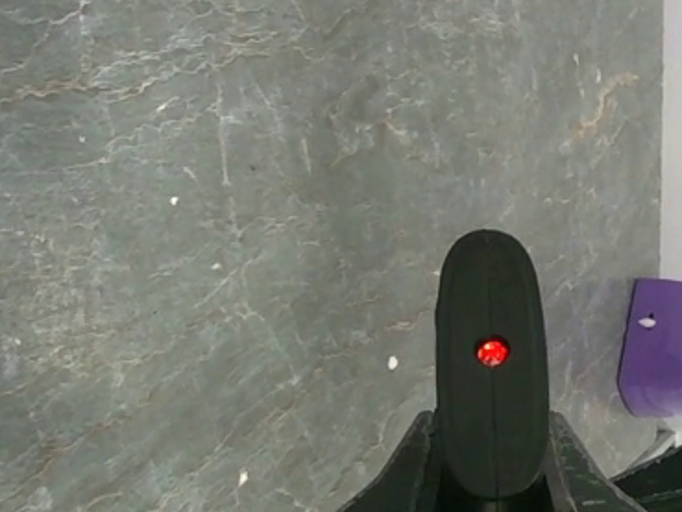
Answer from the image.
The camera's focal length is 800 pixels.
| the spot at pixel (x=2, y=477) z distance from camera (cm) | 21.5 |
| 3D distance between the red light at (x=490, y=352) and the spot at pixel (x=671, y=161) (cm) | 73.6 |
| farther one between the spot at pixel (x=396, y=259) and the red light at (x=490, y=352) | spot at pixel (x=396, y=259) |
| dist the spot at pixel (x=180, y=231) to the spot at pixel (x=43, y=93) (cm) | 5.5 |
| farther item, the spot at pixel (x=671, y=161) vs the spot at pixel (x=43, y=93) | spot at pixel (x=671, y=161) |
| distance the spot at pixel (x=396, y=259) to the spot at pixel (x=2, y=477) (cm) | 18.7 |
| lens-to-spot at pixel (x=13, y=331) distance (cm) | 21.8 |
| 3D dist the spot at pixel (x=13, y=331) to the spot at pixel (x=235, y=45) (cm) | 11.8 |
